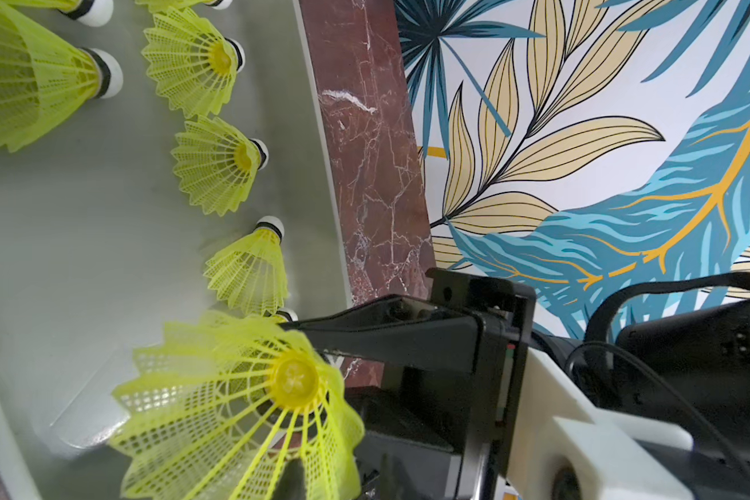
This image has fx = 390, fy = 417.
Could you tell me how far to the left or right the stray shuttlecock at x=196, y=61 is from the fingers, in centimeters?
left 11.3 cm

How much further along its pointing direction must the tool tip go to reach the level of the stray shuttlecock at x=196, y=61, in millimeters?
~268 mm

